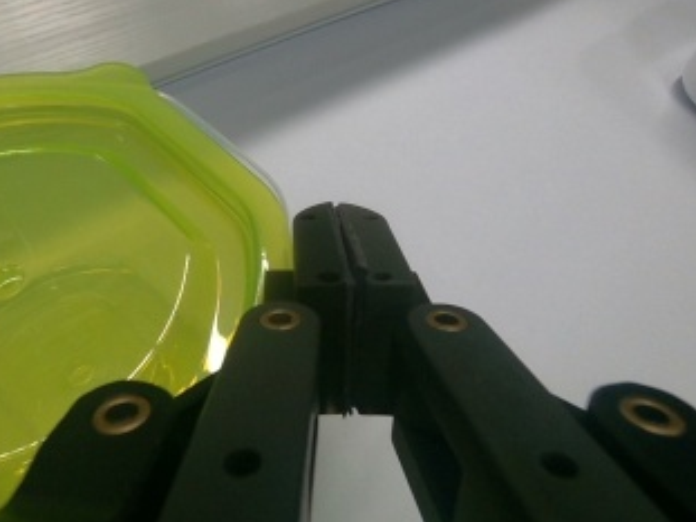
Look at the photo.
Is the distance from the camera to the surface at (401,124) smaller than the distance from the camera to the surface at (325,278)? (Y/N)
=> N
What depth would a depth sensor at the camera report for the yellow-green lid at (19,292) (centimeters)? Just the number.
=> 13.7
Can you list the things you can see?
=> A yellow-green plastic lid, a black gripper, a white surface, and part of a white object at the right edge.
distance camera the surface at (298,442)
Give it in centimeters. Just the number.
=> 5.4
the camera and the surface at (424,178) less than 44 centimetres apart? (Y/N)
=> Y
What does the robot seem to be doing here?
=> The gripper seems to be reaching toward the edge of a yellow-green plastic lid, perhaps to handle it.
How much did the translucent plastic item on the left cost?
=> Can't tell from the photo.
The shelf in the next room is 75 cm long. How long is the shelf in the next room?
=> 75 cm
